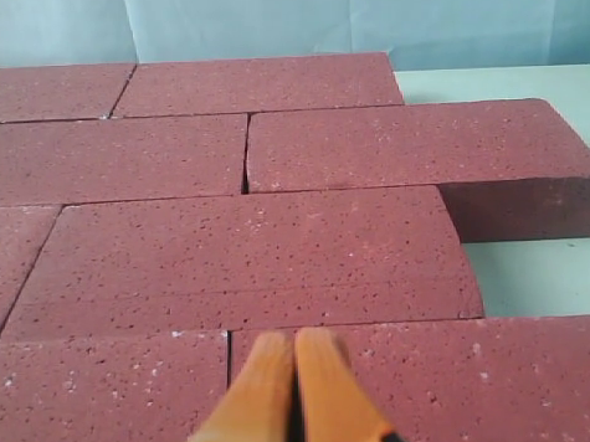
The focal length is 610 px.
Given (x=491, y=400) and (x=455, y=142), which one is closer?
(x=491, y=400)

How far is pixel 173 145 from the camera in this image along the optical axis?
0.448 metres

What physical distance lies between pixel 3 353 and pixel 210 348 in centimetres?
9.7

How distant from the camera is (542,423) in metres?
0.247

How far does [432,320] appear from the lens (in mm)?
294

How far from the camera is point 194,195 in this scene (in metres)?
0.393

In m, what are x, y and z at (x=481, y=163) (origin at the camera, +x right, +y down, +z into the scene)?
(0.124, -0.039, 0.407)

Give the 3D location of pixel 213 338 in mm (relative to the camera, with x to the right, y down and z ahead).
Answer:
(-38, 55, 288)

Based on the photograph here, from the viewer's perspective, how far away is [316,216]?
14.45 inches

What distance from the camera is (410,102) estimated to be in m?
0.602

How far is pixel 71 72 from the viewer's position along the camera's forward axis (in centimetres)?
56.7

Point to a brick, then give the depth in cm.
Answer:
(488, 402), 25.6 cm

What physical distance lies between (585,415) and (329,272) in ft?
0.442

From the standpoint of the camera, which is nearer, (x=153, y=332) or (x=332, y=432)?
(x=332, y=432)

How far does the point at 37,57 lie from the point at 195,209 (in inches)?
17.43

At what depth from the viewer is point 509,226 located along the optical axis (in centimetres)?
41.1

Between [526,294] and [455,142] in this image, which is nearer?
[526,294]

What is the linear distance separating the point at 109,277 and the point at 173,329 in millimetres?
57
